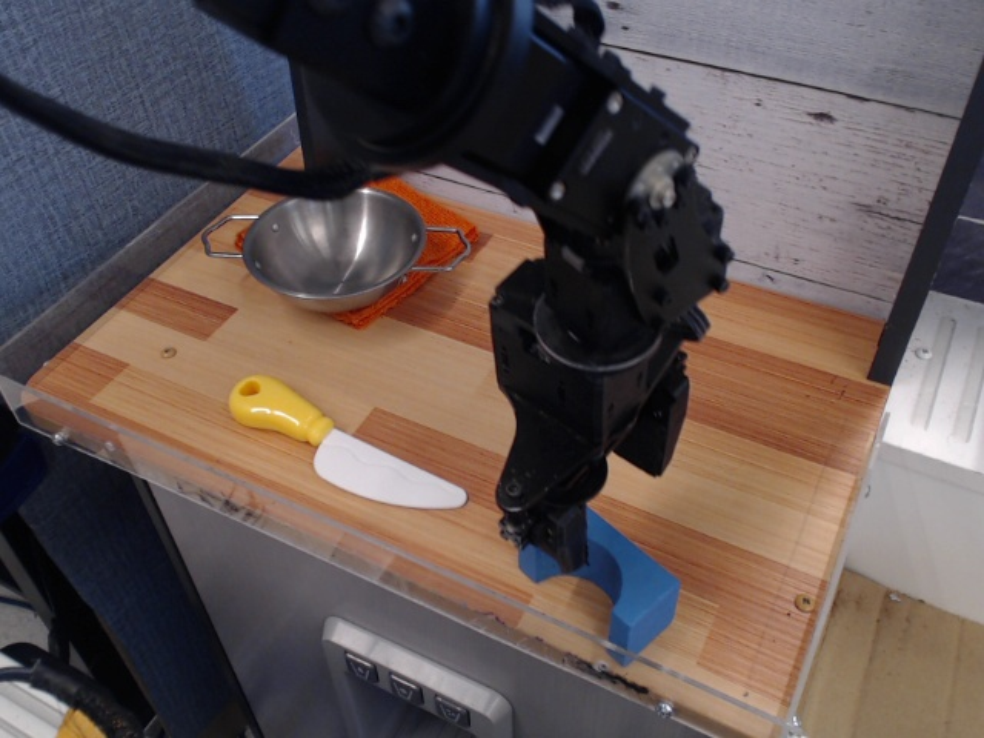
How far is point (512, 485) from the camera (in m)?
0.305
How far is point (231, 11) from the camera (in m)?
0.146
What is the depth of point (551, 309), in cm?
28.8
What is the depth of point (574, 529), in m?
0.320
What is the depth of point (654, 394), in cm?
34.6
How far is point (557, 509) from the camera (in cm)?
31.4
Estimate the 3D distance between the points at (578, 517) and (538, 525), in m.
0.014
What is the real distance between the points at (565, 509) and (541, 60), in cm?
16.8
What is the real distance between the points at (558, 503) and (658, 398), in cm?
6.0
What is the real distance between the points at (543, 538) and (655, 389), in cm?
7.0
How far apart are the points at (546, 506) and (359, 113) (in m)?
0.176
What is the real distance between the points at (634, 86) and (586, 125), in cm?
1.3
